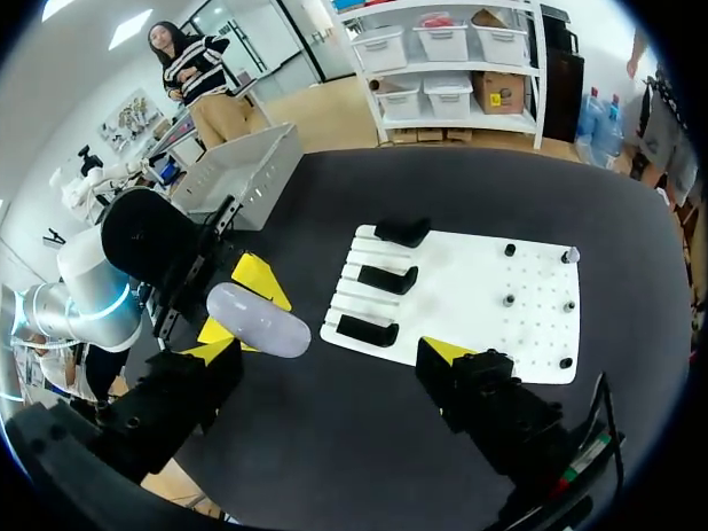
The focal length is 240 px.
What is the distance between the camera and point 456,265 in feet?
0.838

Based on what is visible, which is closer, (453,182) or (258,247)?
(453,182)

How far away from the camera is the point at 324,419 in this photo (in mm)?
226

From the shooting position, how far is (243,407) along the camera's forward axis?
0.257m

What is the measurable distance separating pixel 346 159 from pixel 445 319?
33.1cm

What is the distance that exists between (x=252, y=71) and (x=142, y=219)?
13.530ft

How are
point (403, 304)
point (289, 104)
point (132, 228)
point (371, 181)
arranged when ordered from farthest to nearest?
point (289, 104) → point (371, 181) → point (403, 304) → point (132, 228)

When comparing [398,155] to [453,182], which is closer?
[453,182]

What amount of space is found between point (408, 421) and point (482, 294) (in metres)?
0.151

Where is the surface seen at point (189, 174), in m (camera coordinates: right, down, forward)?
(-0.439, -0.242, 0.509)

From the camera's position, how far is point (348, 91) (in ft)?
7.547

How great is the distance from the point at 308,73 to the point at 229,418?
3.897 meters

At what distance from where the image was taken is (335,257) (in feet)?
1.063

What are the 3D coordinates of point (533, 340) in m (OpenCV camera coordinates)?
(0.183, 0.077, 0.188)

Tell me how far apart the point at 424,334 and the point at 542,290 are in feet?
0.470

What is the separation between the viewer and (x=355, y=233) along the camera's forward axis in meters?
0.320

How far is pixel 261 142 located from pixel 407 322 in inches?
19.76

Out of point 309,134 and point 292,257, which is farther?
point 309,134

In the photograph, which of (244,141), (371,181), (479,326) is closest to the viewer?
(479,326)

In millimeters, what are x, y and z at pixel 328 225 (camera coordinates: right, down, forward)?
(-38, -60, 357)

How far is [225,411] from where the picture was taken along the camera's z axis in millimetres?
261

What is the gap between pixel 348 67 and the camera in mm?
2453

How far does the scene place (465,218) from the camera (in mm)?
285
